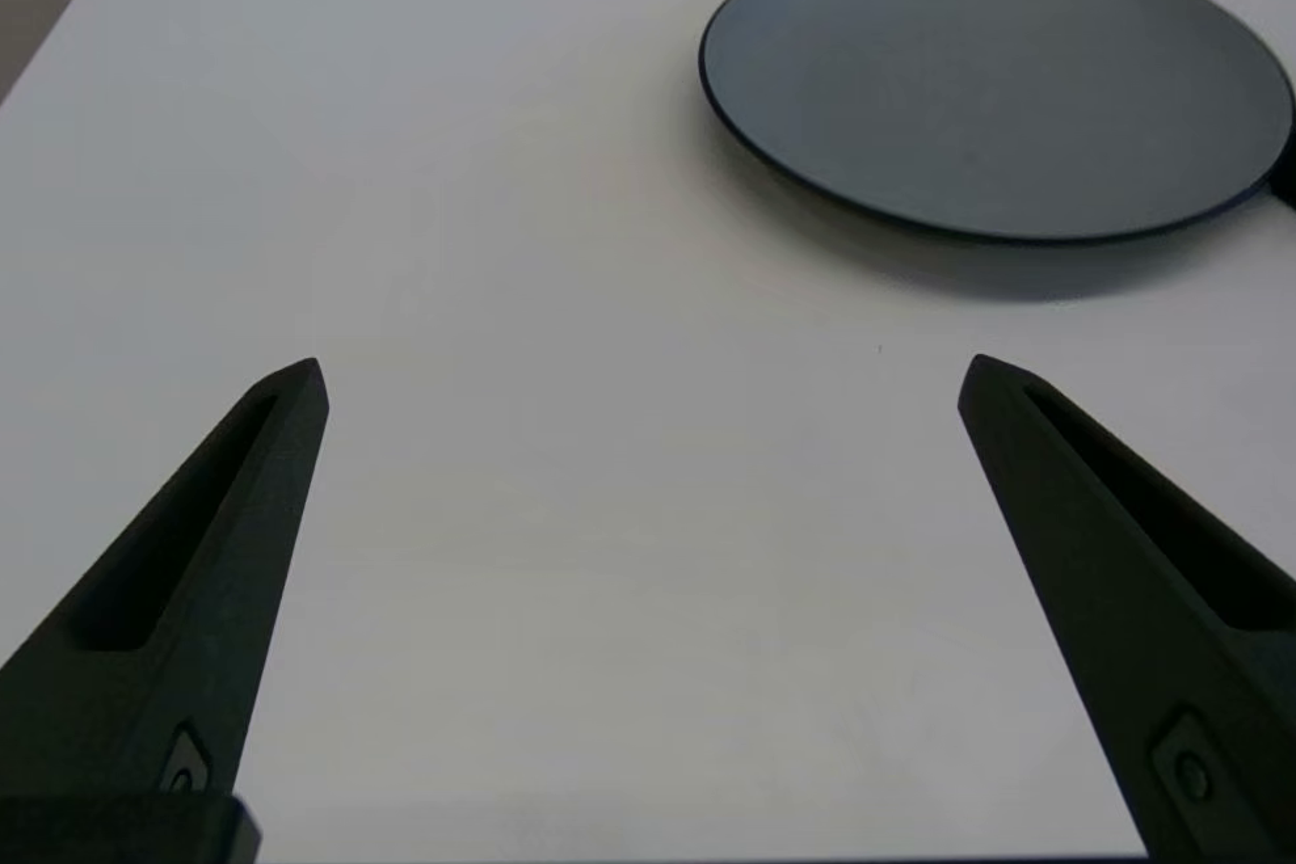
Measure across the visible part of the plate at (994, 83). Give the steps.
Real size ≈ 22.0 cm
Edge pixels: (699, 46), (1294, 131)
Size in pixels = √((1294 − 699)² + (131 − 46)²) = 601 px
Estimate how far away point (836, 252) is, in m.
0.306
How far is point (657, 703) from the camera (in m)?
0.211
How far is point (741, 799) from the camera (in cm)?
19.6
